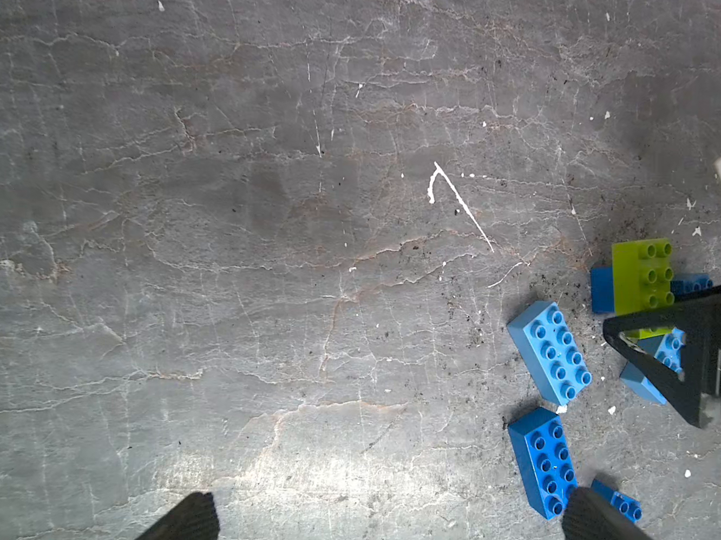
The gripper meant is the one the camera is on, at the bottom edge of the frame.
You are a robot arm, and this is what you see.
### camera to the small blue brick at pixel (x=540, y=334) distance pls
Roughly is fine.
Approx. 10 inches.

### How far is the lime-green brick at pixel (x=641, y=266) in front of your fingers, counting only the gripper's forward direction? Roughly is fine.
Approx. 7 inches.

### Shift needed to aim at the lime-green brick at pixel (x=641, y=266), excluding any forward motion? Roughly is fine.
7 inches to the right / 0 inches up.

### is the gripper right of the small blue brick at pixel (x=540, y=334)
No.

